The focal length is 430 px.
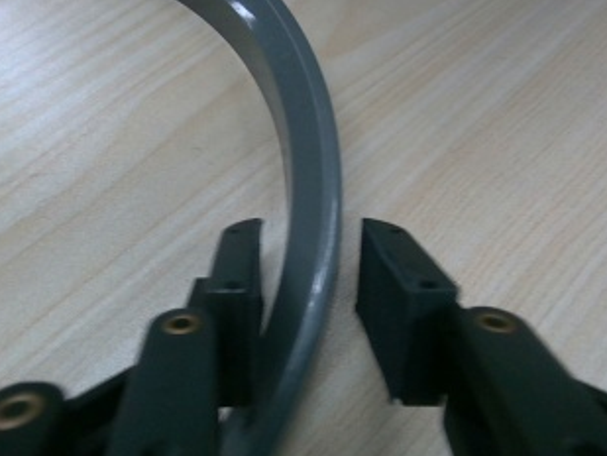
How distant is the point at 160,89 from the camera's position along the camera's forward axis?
0.140 m

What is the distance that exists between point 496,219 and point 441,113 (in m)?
0.040

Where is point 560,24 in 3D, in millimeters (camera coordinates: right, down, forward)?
(95, -76, 163)

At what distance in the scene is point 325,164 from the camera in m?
0.094

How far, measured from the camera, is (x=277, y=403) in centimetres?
7.7

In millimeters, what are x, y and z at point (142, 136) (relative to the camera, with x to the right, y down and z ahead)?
(-51, -29, 132)

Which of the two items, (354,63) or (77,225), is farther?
(354,63)

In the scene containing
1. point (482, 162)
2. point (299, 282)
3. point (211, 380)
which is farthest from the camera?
point (482, 162)

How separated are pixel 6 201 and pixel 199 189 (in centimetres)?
5.7

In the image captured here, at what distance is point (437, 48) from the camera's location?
0.508ft

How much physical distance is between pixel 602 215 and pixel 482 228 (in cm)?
3.7

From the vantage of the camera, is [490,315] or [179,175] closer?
[490,315]

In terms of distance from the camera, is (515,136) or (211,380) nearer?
(211,380)

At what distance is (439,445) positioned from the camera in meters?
0.102

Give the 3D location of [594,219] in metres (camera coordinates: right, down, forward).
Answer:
(0.085, -0.003, 0.130)

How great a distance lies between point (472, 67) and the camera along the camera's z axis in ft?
0.499

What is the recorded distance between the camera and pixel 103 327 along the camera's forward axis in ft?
0.352

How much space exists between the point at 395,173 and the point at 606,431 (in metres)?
0.091

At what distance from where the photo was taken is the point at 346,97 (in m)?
0.143

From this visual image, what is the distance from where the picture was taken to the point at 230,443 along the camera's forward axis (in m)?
0.076

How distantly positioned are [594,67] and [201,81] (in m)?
0.137

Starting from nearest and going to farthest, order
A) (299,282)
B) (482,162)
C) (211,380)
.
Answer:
(211,380), (299,282), (482,162)

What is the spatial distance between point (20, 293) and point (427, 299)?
0.339ft
